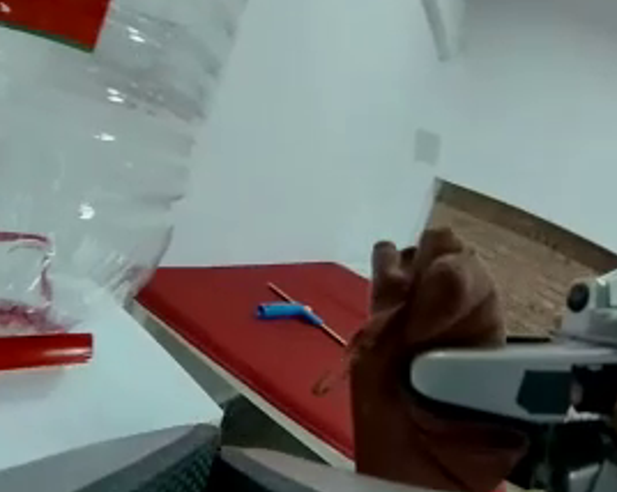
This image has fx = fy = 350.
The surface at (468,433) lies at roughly 0.160 m from the camera.
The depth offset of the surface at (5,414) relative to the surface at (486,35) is -1.967 m.
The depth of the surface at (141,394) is 0.243 m.
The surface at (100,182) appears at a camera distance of 0.155 m.
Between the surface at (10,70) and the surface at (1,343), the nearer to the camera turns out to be the surface at (10,70).
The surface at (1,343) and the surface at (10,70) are 0.154 m apart.
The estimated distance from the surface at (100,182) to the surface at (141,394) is 0.181 m.
